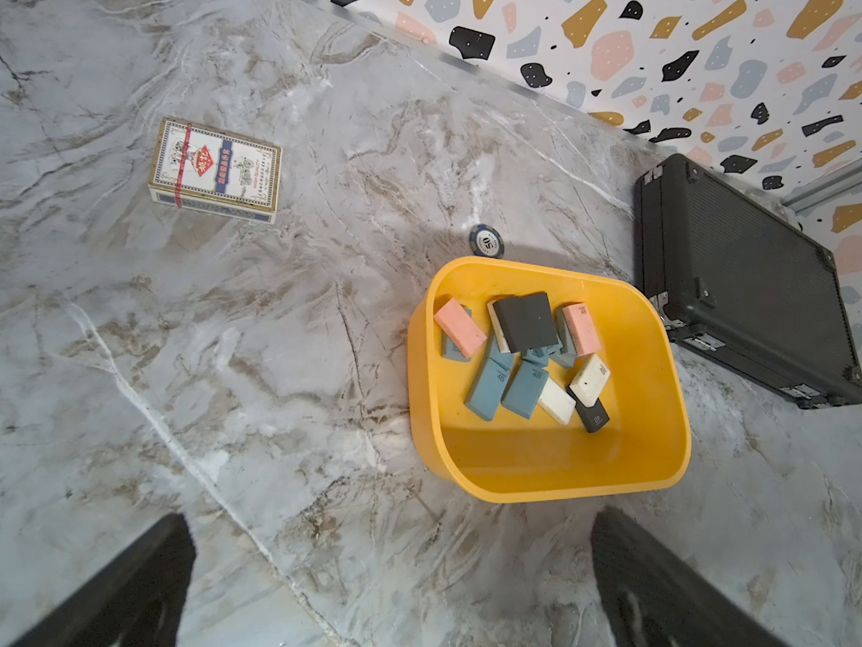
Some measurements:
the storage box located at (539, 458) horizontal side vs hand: right
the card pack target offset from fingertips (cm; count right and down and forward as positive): [-13.3, -3.3, 25.2]
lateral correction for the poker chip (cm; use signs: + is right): 9.4
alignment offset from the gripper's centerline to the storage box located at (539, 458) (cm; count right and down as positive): [12.7, 18.3]
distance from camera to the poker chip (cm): 40.5
